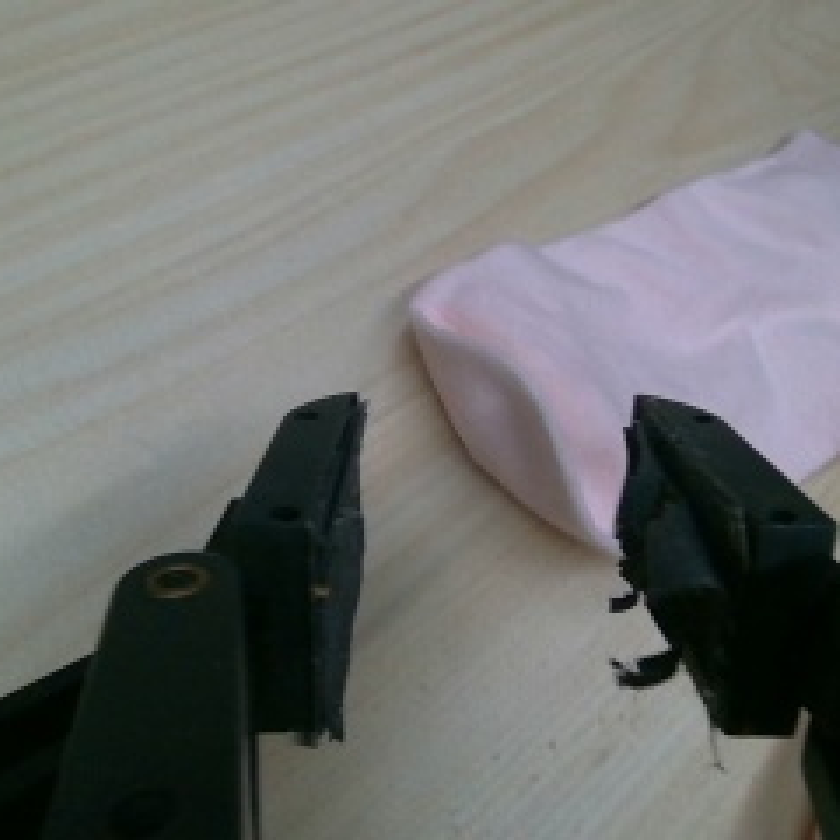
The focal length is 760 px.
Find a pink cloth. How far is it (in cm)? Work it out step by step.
Location: (768, 302)
Opposite edges: (697, 184), (810, 470)
Size in pixels = √((810 − 697)² + (470 − 184)²) = 308 px
Actual size ≈ 7.9 cm
Depth = focal length × actual size / size in pixels = 760 × 7.9 / 308 = 19.5 cm
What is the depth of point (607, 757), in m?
0.142
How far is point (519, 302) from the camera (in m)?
0.165
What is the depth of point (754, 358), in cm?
18.8
